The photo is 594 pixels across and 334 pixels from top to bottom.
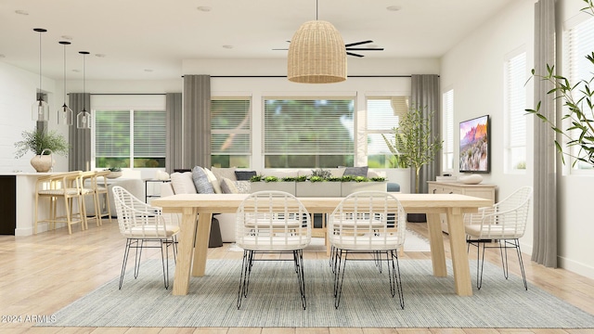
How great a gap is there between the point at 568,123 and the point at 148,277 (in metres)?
4.08

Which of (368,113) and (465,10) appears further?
(368,113)

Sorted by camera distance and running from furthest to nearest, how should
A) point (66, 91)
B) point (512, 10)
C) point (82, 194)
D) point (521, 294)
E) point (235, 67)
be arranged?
point (66, 91) → point (235, 67) → point (82, 194) → point (512, 10) → point (521, 294)

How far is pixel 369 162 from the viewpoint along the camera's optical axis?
1034 centimetres

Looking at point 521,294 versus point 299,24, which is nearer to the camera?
point 521,294

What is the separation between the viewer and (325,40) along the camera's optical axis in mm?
4129

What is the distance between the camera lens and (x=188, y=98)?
1017 cm

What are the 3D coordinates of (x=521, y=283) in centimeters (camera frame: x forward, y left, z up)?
(448, -180, -94)

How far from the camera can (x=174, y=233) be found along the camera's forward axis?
4328mm

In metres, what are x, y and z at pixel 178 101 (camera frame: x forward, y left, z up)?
(12.22, 2.59, 1.43)

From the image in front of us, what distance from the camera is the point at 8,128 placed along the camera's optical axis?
1047cm

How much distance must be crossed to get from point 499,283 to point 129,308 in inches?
112

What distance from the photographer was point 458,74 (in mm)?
8938

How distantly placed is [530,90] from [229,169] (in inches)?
192

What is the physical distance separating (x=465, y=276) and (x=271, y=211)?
1572 mm

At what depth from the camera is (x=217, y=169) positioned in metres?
9.14

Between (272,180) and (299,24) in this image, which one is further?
(299,24)

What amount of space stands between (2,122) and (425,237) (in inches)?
310

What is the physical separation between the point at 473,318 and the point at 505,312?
0.98 ft

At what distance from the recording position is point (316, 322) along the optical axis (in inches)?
131

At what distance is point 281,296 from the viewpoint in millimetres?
4016

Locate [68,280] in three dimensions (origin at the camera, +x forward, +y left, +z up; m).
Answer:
(4.65, 1.91, -0.95)

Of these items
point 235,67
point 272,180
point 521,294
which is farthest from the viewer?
point 235,67
